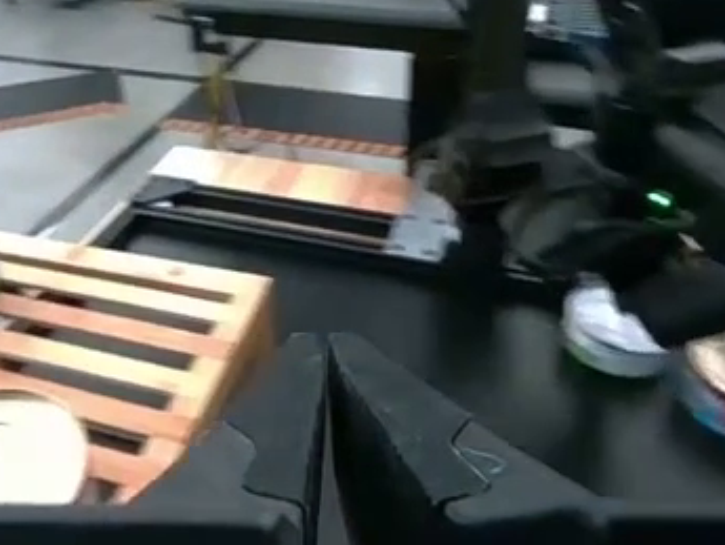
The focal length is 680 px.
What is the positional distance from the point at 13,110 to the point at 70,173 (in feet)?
2.291

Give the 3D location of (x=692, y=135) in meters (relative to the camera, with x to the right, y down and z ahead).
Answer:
(0.163, -0.069, 0.363)

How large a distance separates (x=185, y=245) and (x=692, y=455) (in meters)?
0.470

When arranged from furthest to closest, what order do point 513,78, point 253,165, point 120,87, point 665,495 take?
1. point 120,87
2. point 253,165
3. point 513,78
4. point 665,495

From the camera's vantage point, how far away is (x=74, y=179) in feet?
7.638

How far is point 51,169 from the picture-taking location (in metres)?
2.380

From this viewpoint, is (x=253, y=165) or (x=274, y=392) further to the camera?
(x=253, y=165)

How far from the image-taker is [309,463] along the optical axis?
65mm

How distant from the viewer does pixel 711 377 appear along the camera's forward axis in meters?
0.513

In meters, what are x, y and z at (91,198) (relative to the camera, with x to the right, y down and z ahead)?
(-0.934, -0.253, 2.231)

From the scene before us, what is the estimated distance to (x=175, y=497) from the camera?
5.6cm

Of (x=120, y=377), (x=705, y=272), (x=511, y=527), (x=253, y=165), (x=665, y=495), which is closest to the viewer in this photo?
(x=511, y=527)

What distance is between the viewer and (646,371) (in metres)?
0.564

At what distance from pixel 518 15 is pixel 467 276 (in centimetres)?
22.8

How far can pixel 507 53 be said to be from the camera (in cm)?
53.9

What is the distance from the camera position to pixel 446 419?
7.6 cm

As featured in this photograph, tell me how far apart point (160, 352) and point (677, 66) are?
0.980ft

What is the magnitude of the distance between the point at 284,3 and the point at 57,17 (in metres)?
3.472

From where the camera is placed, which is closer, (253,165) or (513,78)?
(513,78)

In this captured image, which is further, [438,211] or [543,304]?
[438,211]

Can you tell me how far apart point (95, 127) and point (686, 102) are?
8.666 ft

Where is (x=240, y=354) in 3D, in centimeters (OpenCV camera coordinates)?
(-6.5, 4.3, 35.9)

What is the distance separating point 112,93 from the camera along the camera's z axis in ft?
9.464
